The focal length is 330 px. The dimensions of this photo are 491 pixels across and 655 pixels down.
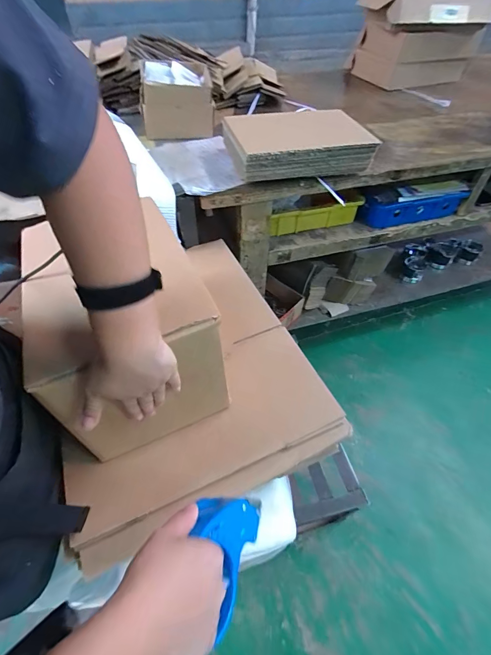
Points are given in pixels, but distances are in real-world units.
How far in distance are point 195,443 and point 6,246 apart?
2.915ft

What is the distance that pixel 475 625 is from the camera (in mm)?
889

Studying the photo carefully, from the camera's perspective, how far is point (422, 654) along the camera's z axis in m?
0.86

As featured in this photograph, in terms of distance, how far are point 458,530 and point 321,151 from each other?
114.2cm

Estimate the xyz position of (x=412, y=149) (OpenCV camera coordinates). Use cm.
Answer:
(45.6, -48.7, 90.6)

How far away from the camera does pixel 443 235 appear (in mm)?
1541

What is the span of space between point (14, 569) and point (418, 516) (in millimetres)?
1075

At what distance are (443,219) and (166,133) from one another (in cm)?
89.5

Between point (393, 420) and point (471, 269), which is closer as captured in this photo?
point (393, 420)

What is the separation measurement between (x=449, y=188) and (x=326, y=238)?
403mm

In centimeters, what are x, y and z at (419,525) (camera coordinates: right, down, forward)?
(52.2, 59.4, 103.6)

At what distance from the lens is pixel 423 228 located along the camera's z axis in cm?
106.8

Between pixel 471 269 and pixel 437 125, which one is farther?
pixel 471 269

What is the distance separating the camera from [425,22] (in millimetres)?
1078

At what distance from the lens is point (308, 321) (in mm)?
1274

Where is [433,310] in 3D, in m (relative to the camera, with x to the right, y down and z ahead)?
(0.878, -0.083, 1.578)

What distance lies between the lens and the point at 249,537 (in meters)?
0.38

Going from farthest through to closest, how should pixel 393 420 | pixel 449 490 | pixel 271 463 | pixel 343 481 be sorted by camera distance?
1. pixel 393 420
2. pixel 449 490
3. pixel 343 481
4. pixel 271 463

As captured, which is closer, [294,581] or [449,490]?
[294,581]

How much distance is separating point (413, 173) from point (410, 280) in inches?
22.99

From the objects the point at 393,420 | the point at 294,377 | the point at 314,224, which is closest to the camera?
the point at 294,377

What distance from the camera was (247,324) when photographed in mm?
690

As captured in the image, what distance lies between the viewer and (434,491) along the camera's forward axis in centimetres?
109.7
